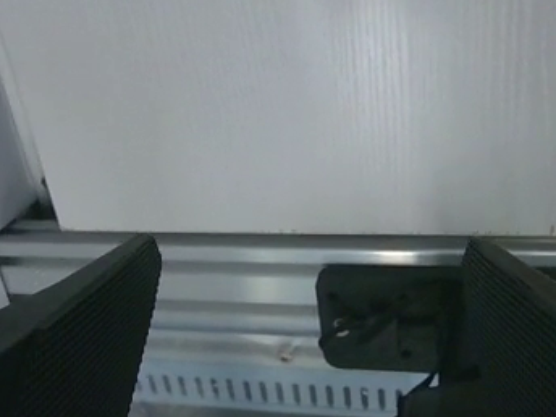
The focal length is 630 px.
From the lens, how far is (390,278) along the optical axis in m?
0.36

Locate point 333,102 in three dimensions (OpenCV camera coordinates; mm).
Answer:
(28, -54, 315)

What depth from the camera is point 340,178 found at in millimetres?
337

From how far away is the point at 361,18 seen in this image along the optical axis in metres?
0.29

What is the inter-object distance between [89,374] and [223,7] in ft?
0.77

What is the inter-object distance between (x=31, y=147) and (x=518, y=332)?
0.38 meters

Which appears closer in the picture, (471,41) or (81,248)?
(471,41)

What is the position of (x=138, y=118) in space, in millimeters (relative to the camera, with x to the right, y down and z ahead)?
(-76, -50, 348)

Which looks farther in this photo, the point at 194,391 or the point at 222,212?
the point at 194,391

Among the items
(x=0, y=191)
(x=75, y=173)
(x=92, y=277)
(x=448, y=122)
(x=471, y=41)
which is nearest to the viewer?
(x=92, y=277)

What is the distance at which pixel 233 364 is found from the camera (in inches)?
16.56

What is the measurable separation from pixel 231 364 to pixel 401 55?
232mm

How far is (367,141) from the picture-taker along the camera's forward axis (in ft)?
1.06

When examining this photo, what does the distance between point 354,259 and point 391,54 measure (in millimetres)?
121

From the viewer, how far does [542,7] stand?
267 millimetres

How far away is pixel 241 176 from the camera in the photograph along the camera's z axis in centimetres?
35.1

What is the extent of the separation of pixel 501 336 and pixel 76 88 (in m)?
0.29

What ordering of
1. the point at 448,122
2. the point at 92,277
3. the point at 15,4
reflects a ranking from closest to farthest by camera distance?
the point at 92,277
the point at 448,122
the point at 15,4

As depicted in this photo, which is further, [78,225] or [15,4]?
[78,225]

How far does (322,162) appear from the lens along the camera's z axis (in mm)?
334

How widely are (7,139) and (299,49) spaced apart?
0.724 ft

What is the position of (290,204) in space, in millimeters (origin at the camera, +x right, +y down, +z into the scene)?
(7, -3, 353)

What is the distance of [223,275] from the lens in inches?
15.34
